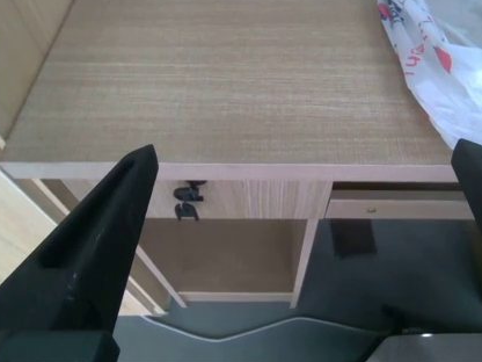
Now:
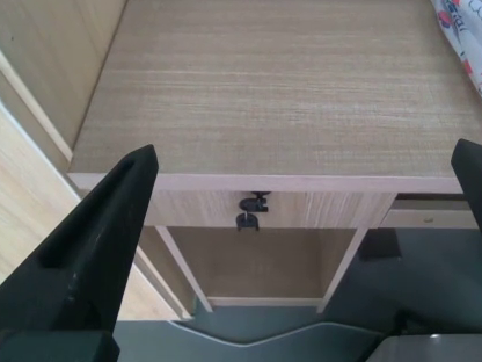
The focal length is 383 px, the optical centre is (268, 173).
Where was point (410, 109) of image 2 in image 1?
[343, 99]
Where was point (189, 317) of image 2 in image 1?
[162, 312]
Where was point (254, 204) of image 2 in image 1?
[187, 193]
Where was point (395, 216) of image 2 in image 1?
[338, 206]
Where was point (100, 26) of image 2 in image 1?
[41, 19]
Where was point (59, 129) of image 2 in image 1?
out of view
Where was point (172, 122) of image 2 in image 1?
[106, 113]
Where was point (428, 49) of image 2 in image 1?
[368, 41]
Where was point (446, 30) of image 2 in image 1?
[384, 22]
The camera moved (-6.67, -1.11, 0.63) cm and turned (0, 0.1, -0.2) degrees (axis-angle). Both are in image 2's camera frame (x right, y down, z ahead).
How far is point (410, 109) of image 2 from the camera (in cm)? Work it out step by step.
Match in image 1: (343, 99)
Lens distortion: small
With the camera's turn undone = (343, 99) rotated by (0, -0.1, 0.2) degrees = (343, 99)
Shift in x = 343 − 410 = -67 px
Pixels from centre = 343 − 268 = 75 px
Depth = (focal length × move right − pixels from centre × move ahead) ÷ shift = (383 × (-6.67) − 75 × 0.63) ÷ (-67) = (-2554.61 − 47.25) ÷ (-67) = -2601.86 ÷ (-67) = 38.8 cm
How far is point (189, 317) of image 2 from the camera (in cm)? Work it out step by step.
Match in image 1: (162, 312)
Lens distortion: small
With the camera's turn undone = (162, 312) rotated by (0, -0.1, 0.2) degrees = (161, 312)
Shift in x = 161 − 189 = -28 px
Pixels from centre = 161 − 268 = -107 px
Depth = (focal length × move right − pixels from centre × move ahead) ÷ shift = (383 × (-6.67) − (-107) × 0.63) ÷ (-28) = (-2554.61 − (-67.41)) ÷ (-28) = -2487.2 ÷ (-28) = 88.8 cm
